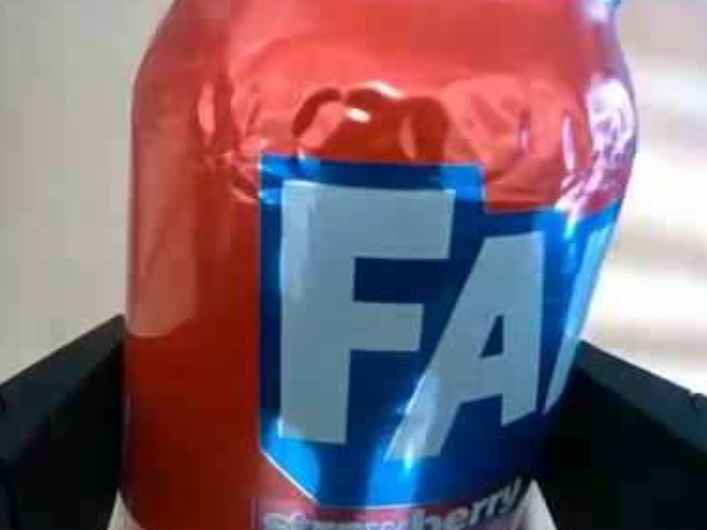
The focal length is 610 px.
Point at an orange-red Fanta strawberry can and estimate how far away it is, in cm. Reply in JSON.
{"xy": [383, 113], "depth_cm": 6.3}
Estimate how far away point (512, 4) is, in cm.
6.6
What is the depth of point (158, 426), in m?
0.077
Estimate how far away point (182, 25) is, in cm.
7.2
